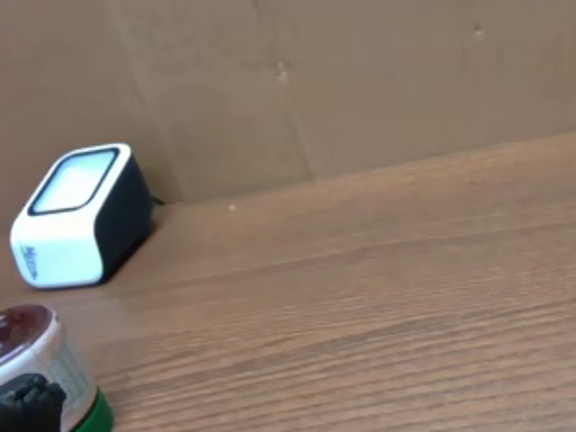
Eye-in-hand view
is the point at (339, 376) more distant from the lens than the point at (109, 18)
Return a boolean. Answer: False
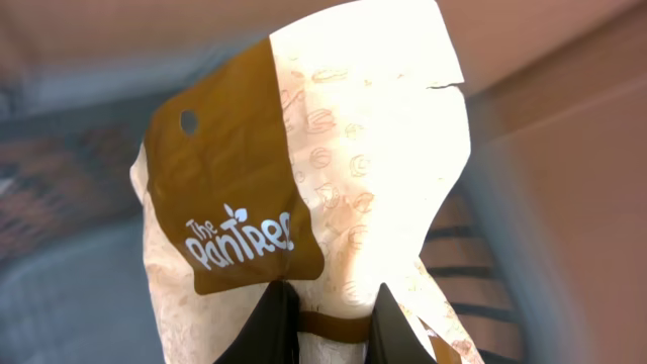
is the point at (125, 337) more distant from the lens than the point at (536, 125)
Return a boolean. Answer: False
